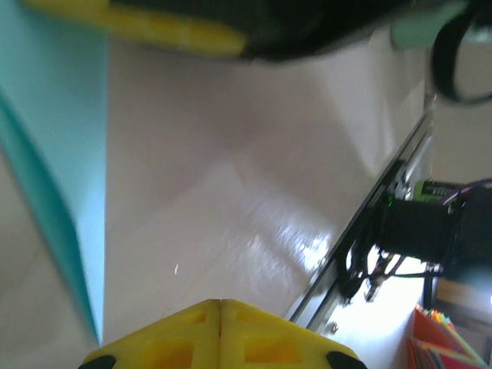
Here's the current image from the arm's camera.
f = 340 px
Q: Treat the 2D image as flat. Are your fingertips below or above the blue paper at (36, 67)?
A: below
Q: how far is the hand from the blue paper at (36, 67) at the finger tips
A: approx. 9.0 cm
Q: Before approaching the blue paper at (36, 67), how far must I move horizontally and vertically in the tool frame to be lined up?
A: left: 5.5 cm; up: 6.1 cm
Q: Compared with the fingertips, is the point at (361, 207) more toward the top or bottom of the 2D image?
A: top
